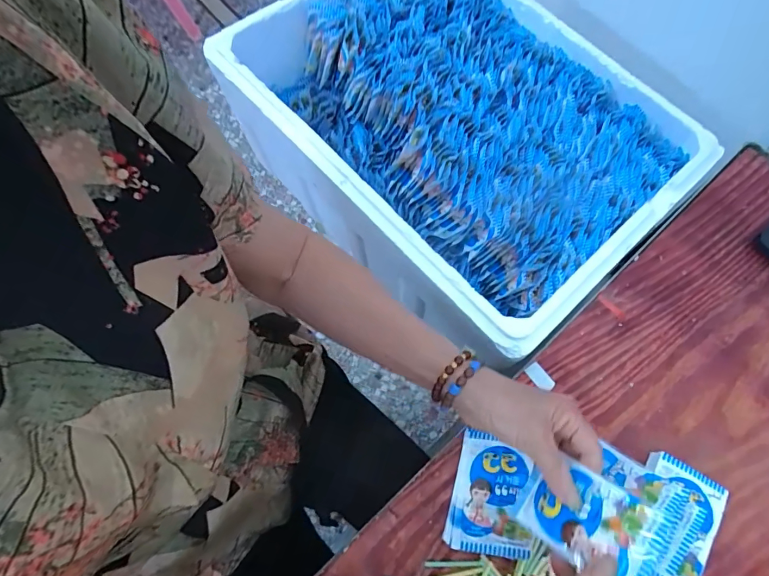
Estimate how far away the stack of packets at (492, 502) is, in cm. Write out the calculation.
Edge pixels: (487, 434), (487, 556)
True size ≈ 11.8 cm
Size in the image = 556 - 434 = 122 px
Focal length ≈ 410 px
Distance = focal length * true size / size in the image = 410 * 11.8 / 122 = 39.7 cm
